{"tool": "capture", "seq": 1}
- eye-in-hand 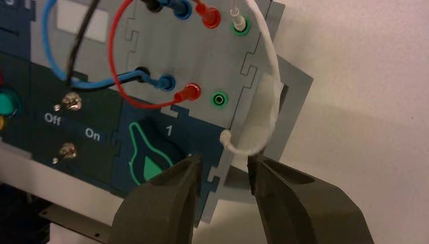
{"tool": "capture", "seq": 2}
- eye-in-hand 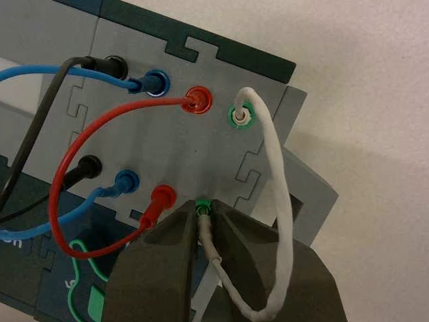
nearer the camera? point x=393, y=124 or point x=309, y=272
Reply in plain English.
Should be point x=309, y=272.
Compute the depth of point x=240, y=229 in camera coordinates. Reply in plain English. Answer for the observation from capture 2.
It's 10.1 cm away.
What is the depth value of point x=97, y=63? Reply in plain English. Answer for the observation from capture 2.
It's roughly 11.7 cm from the lens.
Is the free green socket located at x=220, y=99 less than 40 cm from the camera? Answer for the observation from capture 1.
Yes.
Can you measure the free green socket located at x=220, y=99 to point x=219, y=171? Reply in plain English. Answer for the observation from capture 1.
Straight line: 6.5 cm.
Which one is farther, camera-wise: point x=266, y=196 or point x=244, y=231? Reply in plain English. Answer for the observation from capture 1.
That's point x=244, y=231.
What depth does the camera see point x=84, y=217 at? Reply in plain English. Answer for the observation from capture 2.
I'd estimate 16.9 cm.
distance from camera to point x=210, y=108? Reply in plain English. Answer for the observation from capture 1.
Maybe 17.8 cm.
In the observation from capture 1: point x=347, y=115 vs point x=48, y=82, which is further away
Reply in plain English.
Point x=347, y=115 is further away.
